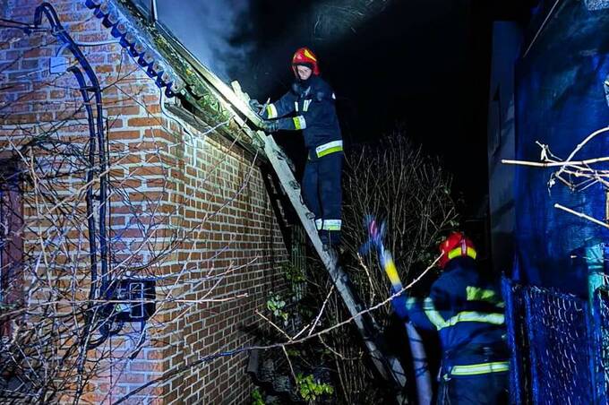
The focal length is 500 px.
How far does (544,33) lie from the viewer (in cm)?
335

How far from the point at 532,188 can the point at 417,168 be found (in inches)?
187

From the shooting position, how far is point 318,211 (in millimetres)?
5918

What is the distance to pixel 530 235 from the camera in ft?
11.2

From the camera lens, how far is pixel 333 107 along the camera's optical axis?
5.83m

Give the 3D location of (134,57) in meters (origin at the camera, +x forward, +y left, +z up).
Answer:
(4.02, 1.37, 1.16)

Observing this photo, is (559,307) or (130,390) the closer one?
(559,307)

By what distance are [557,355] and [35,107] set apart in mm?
4131

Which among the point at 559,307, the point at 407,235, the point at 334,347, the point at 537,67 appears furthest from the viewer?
the point at 407,235

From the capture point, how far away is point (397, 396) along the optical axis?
557 cm

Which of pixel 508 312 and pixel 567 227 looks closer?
pixel 567 227

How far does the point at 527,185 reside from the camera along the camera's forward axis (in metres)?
3.56

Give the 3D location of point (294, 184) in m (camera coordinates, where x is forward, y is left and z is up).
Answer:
(5.68, 0.12, 0.21)

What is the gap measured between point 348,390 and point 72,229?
376cm

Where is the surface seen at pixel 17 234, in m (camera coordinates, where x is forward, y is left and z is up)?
(2.78, 1.60, -0.18)

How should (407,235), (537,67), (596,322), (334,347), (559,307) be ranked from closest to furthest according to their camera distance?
(596,322)
(559,307)
(537,67)
(334,347)
(407,235)

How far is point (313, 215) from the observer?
5.66m

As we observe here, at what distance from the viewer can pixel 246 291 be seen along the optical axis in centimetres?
578

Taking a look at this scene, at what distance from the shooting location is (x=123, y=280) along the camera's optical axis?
3689mm

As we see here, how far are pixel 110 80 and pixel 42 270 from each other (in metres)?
1.61

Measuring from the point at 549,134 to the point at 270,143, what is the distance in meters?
3.12

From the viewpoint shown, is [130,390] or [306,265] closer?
[130,390]

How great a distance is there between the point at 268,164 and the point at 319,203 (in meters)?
1.25
